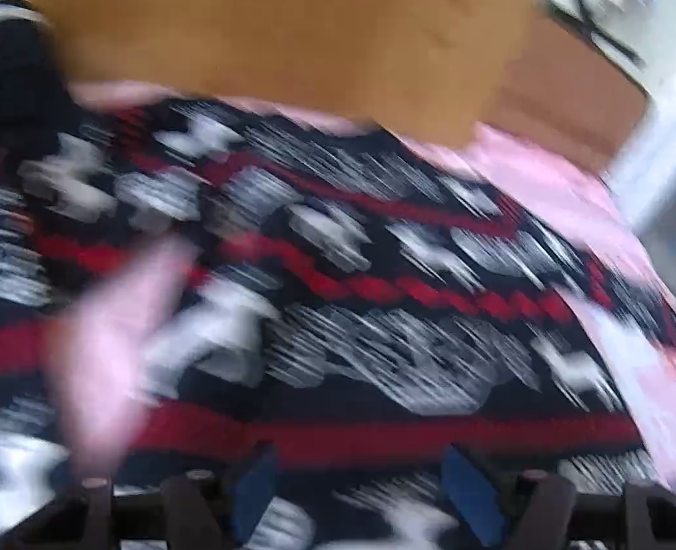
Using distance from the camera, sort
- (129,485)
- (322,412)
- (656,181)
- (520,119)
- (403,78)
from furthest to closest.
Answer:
(656,181) → (520,119) → (403,78) → (322,412) → (129,485)

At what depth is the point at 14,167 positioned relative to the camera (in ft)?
0.802

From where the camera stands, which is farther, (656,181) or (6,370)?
(656,181)

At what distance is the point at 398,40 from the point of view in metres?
0.525

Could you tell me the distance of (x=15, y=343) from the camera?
0.568 ft

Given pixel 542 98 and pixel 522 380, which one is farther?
pixel 542 98

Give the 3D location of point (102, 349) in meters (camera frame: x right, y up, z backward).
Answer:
(-0.112, -0.033, -0.205)

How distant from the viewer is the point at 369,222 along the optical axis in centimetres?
35.8

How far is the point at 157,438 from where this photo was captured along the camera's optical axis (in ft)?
0.596

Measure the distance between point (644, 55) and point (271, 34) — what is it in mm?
589

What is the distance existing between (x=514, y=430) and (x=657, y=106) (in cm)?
75.8

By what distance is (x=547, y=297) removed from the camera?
39.2cm

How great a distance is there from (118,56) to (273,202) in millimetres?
298

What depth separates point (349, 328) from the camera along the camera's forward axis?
0.865 ft

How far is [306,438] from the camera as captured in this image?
8.06 inches

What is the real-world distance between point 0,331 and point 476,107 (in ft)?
1.981

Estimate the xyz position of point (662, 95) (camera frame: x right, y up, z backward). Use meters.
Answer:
(0.571, 0.346, -0.672)

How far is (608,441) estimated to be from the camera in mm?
281

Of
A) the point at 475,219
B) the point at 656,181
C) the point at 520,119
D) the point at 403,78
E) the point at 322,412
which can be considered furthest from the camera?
the point at 656,181

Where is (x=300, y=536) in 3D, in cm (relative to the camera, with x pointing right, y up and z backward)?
(-1.6, -10.4, -17.0)

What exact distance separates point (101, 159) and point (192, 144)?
0.076 metres

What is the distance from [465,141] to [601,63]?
259mm
